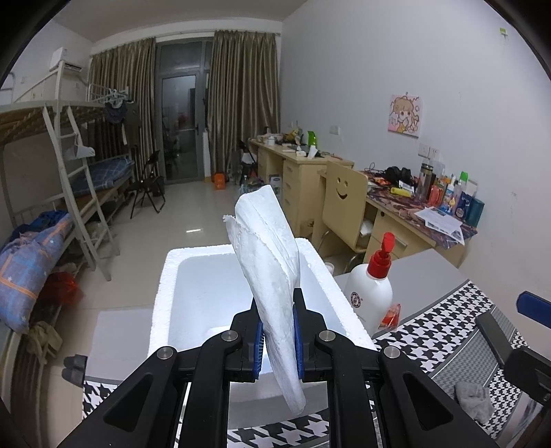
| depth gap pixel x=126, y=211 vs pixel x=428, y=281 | 1.98 m |
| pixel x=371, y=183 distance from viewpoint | 1.15 m |
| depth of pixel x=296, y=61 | 2.26 m |
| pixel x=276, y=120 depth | 3.23 m |
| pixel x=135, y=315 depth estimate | 0.32 m |
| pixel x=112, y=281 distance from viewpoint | 1.32 m |
